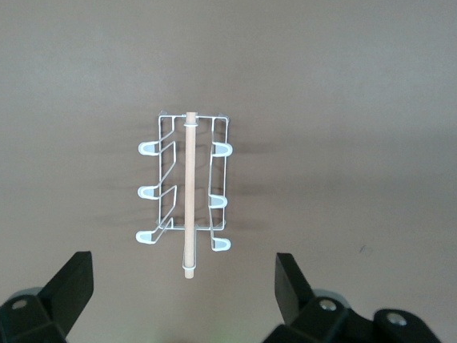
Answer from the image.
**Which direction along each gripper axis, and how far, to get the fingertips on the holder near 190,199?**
left by 0.9cm, then down by 2.7cm, then forward by 28.0cm

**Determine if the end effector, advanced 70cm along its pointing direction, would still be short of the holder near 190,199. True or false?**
false

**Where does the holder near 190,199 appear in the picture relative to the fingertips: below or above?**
above

